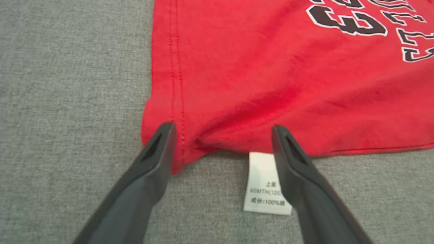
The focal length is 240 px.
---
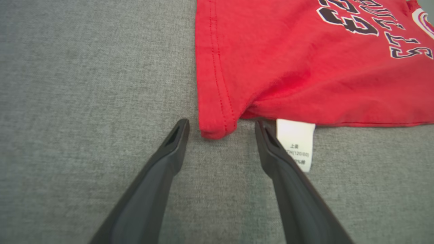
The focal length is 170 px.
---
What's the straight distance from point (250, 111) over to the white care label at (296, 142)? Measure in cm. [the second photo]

3.4

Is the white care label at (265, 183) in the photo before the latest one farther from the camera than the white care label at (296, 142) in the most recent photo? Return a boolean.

True

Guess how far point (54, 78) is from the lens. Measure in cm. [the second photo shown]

9.5

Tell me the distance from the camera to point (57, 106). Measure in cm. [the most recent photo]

8.9

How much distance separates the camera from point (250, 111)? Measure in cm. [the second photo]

10.5

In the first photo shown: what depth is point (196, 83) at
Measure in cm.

14.3

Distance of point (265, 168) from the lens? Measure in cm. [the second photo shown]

8.3

